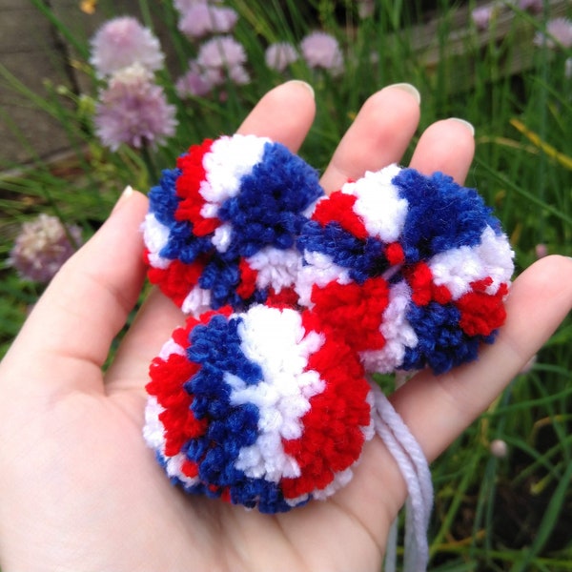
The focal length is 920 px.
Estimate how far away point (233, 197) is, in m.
0.251
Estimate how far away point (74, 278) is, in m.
0.274
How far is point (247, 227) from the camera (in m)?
0.249
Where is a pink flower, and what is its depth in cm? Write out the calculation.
Pixel: (133, 111)
Opposite edges: (129, 68), (138, 147)
Size in the image = sqrt((138 - 129)^2 + (147 - 68)^2) = 80 px
Physical size: about 2.7 cm
Distance = focal length * physical size / size in the image = 920 * 2.7 / 80 = 31.1 cm
